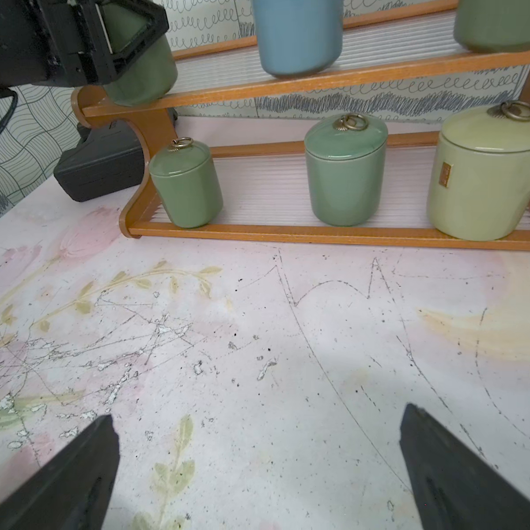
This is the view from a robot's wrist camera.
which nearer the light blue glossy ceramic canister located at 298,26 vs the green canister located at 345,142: the light blue glossy ceramic canister
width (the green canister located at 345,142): 75 mm
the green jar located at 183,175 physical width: 70 mm
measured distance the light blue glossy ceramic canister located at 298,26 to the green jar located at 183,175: 169 mm
